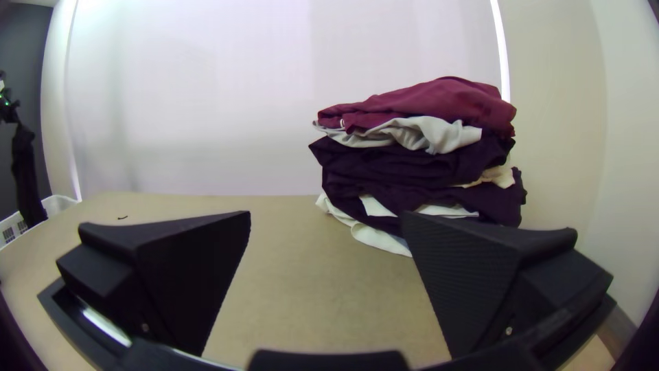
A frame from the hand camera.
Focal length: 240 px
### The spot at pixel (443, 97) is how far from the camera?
Looks like 27.3 cm.

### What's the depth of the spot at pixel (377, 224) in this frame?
It's about 33.7 cm away.

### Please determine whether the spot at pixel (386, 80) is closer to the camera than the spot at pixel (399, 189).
No.

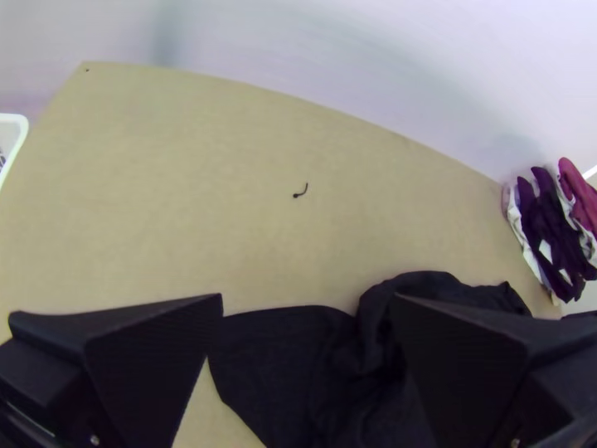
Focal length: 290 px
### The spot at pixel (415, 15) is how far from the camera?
Looks like 36.2 cm.

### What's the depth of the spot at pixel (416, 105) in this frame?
It's about 54.0 cm away.

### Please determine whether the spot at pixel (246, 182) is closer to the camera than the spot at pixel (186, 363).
No.

